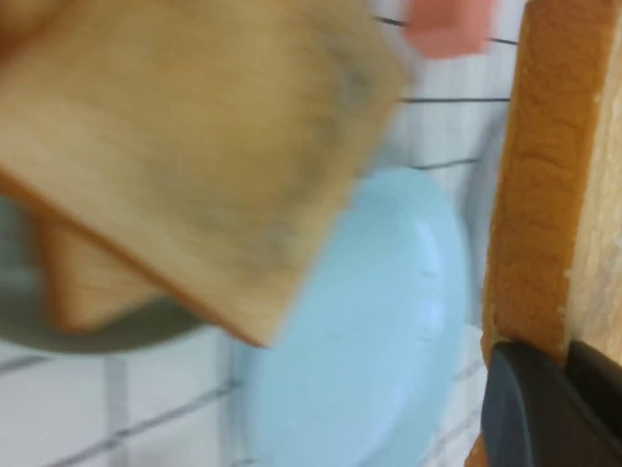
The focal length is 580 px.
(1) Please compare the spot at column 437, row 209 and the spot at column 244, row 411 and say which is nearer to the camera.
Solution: the spot at column 244, row 411
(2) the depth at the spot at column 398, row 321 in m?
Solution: 0.320 m
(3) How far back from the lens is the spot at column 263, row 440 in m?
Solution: 0.248 m
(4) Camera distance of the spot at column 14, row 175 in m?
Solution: 0.123 m
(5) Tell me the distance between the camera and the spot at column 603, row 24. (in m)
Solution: 0.097 m
